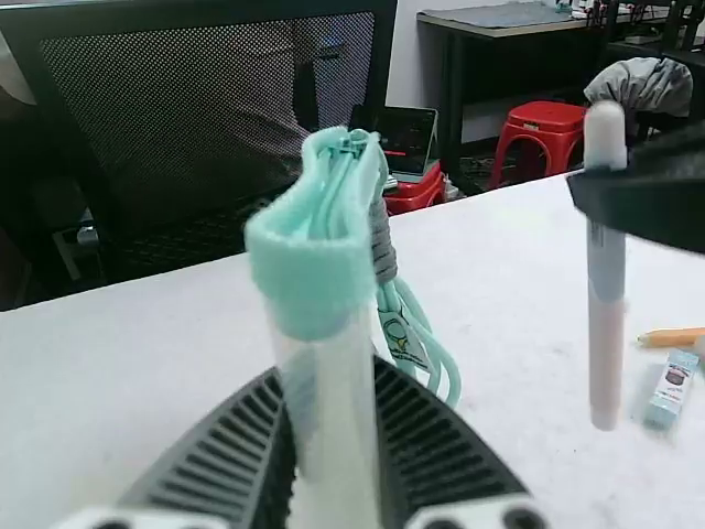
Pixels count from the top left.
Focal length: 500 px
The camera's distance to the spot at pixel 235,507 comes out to 8.1 centimetres.
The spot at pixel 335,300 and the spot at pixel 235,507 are 3.8 centimetres apart.
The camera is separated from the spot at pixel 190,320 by 42.3 centimetres.
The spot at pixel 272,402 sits 10.3 centimetres from the camera.
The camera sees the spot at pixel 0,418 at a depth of 35.6 centimetres.
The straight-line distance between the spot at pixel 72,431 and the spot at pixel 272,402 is 30.4 centimetres.
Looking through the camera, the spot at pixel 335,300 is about 9.1 centimetres away.
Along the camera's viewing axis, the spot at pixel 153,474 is 8.6 centimetres out.
